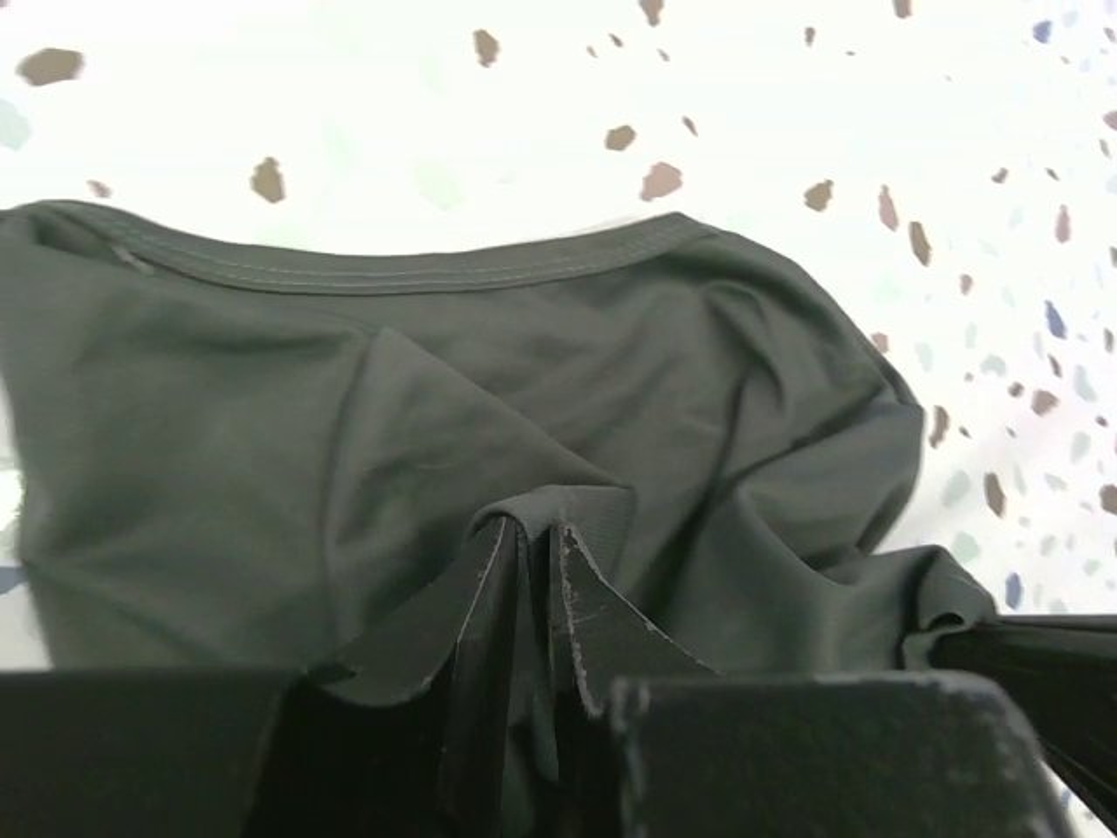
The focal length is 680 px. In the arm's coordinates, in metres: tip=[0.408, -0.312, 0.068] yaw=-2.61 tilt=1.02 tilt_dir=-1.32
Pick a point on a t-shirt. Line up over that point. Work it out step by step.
T-shirt: at (269, 435)
Where the gripper would land: (530, 536)
Error right in the picture ≈ -0.053 m
Error up in the picture ≈ 0.024 m
Picture right, in the arm's axes = (cos(yaw), sin(yaw)) = (cos(-2.61), sin(-2.61)) = (-0.862, -0.507)
Picture up, in the arm's axes = (-sin(yaw), cos(yaw)) = (0.507, -0.862)
Move = error right × picture right + error up × picture up = -0.053 × (-0.862, -0.507) + 0.024 × (0.507, -0.862) = (0.058, 0.006) m
Target = tip + move = (0.408, -0.312) + (0.058, 0.006) = (0.466, -0.306) m
Distance to move = √(0.058² + 0.006²) = 0.058 m
Lined up before the move (within 0.02 m)? 0.058 ≥ 0.02, so no
